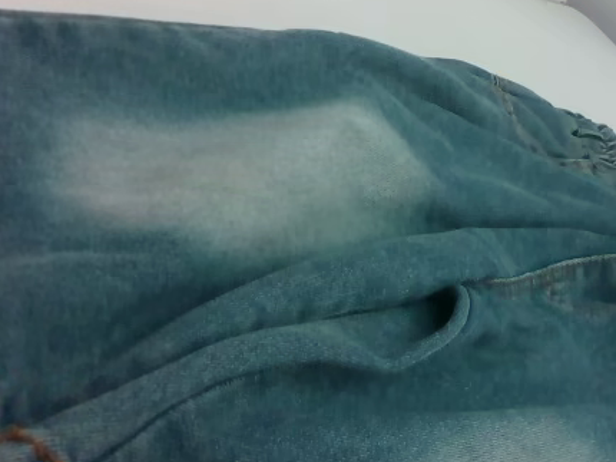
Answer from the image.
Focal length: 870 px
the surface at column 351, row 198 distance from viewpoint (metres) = 0.36
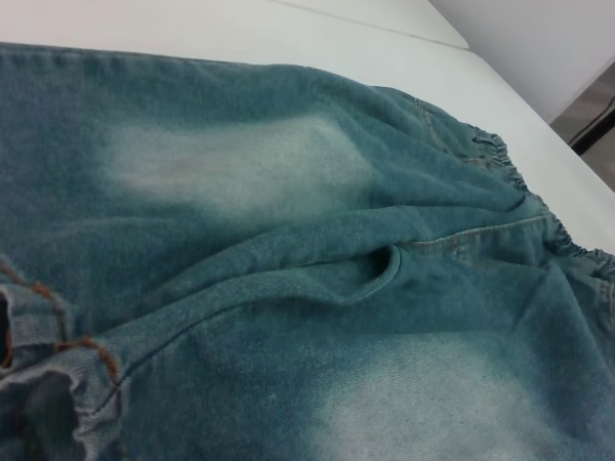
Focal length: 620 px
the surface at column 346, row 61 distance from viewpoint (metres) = 0.58
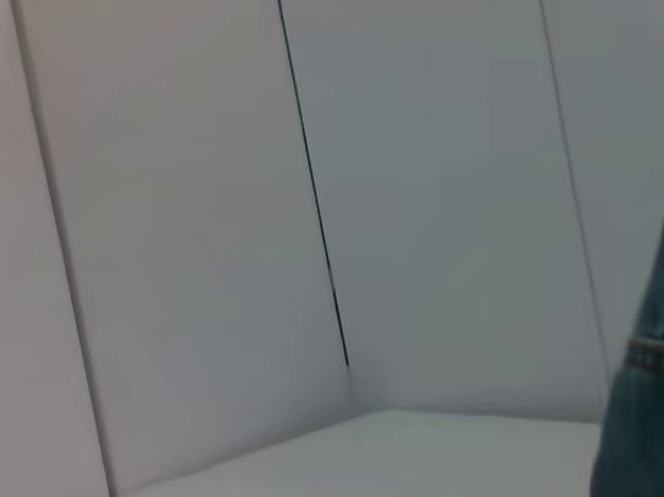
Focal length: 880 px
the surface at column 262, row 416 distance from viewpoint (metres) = 1.12
